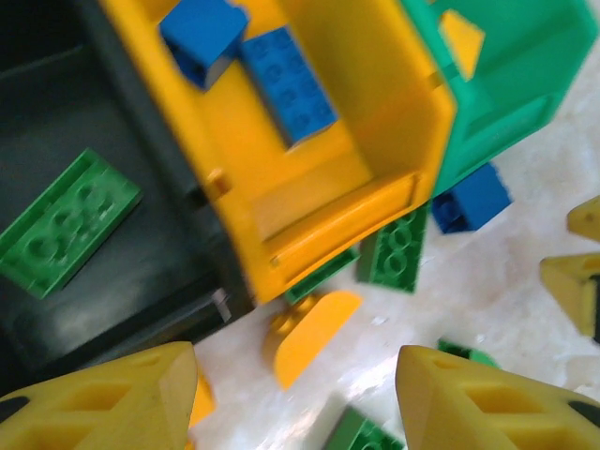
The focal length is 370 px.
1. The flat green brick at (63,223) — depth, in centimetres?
Maybe 17.3 centimetres.
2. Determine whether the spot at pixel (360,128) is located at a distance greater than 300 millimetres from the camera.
No.
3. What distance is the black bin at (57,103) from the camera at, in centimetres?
Estimated at 19.4 centimetres.
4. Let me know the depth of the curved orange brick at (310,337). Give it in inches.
7.6 inches.
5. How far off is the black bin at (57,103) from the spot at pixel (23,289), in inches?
The distance is about 3.9 inches.
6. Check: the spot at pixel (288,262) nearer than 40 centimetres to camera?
Yes.
